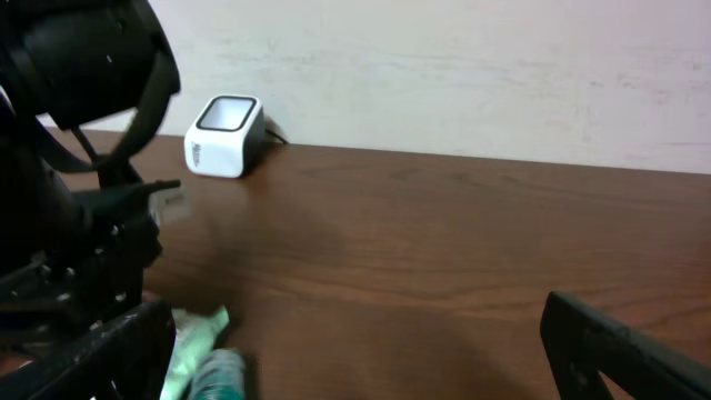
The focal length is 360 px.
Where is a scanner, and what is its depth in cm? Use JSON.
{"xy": [222, 136], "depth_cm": 48.4}
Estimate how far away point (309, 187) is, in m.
0.490
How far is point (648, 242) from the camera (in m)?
0.399
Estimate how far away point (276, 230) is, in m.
0.405
